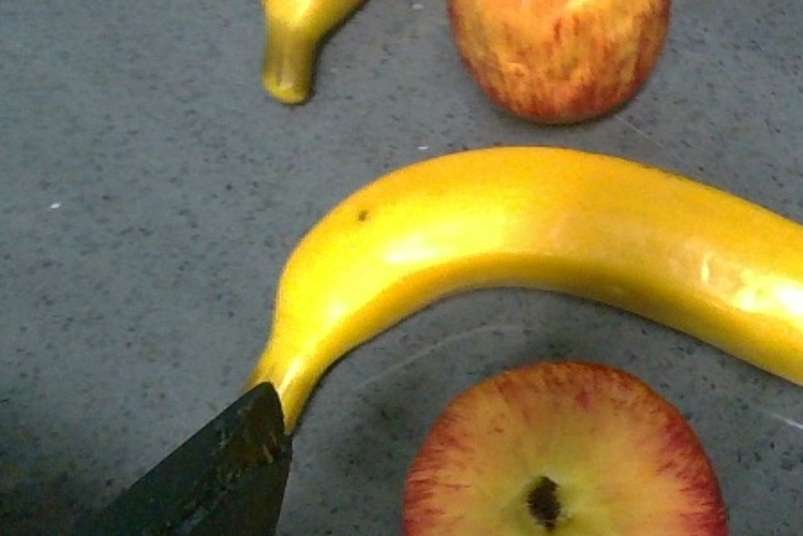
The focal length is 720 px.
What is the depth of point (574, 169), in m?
0.192
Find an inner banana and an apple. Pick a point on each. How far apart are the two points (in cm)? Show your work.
Inner banana: at (660, 246), depth ≈ 18.3 cm
Apple: at (565, 515), depth ≈ 13.6 cm
Difference across the image ≈ 5.8 cm
Depth difference = 18.3 - 13.6 = 4.7 cm
Straight-line distance = √(difference across the image² + depth difference²) = √(5.8² + 4.7²) = 7.5 cm
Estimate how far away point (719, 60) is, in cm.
24.9
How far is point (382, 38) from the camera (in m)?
0.271
